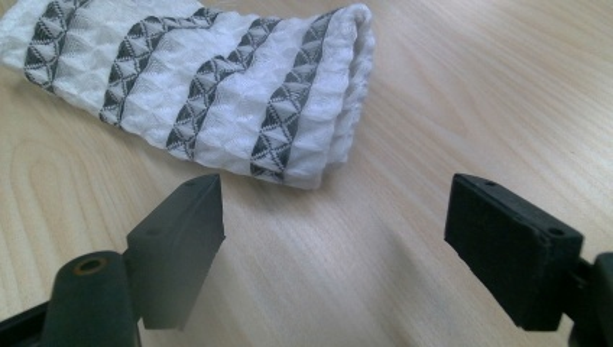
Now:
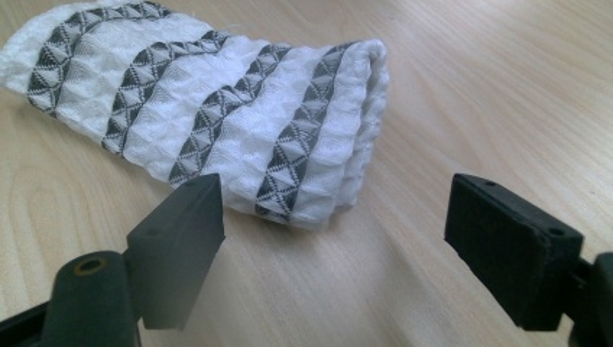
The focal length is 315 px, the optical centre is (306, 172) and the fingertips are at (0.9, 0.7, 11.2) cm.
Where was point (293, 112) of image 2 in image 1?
[284, 76]
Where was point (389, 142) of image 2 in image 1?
[378, 110]
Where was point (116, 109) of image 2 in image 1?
[112, 80]
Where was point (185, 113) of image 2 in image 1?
[180, 83]
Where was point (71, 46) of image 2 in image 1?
[66, 21]
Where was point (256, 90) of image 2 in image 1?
[248, 60]
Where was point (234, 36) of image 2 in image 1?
[225, 12]
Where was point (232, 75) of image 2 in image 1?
[224, 48]
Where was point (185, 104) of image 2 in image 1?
[180, 74]
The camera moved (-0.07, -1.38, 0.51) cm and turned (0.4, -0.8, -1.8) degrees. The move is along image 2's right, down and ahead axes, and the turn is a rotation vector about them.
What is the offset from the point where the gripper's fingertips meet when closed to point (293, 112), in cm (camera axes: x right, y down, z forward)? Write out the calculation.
Same point in image 1: (284, 76)
Lens distortion: small
Corrected for the turn = (284, 76) rotated by (-0.4, 0.8, 1.8) degrees = (291, 78)
Parallax in y = 78 − 112 = -34 px
Pixels from centre = 78 − 172 = -94 px
Depth = (focal length × move down − pixels from centre × move ahead) / parallax = (315 × (-1.38) − (-94) × 0.51) / (-34) = (-434.7 − (-47.94)) / (-34) = -386.76 / (-34) = 11.4 cm
Right of the camera = (x − centre x) × depth / focal length = (293 − 306) × 11.4 / 315 = -0.5 cm
Down from the camera = (y − centre y) × depth / focal length = (112 − 172) × 11.4 / 315 = -2.2 cm
From the fingertips = (right, down, depth) − fingertips = (-0.5, -2.2, 11.4) − (0.9, 0.7, 11.2) = (-1.4, -2.9, 0.2) cm
Between the fingers? no
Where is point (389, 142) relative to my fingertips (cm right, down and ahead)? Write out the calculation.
Same point in image 1: (378, 110)
Lens distortion: small
Corrected for the turn = (378, 110) rotated by (-0.4, 0.8, 1.8) degrees = (384, 114)
Parallax in y = 114 − 142 = -28 px
Pixels from centre = 114 − 172 = -58 px
Depth = (focal length × move down − pixels from centre × move ahead) / parallax = (315 × (-1.38) − (-58) × 0.51) / (-28) = (-434.7 − (-29.58)) / (-28) = -405.12 / (-28) = 14.5 cm
Right of the camera = (x − centre x) × depth / focal length = (389 − 306) × 14.5 / 315 = 3.8 cm
Down from the camera = (y − centre y) × depth / focal length = (142 − 172) × 14.5 / 315 = -1.4 cm
From the fingertips = (right, down, depth) − fingertips = (3.8, -1.4, 14.5) − (0.9, 0.7, 11.2) = (2.9, -2.1, 3.3) cm
Between the fingers? no
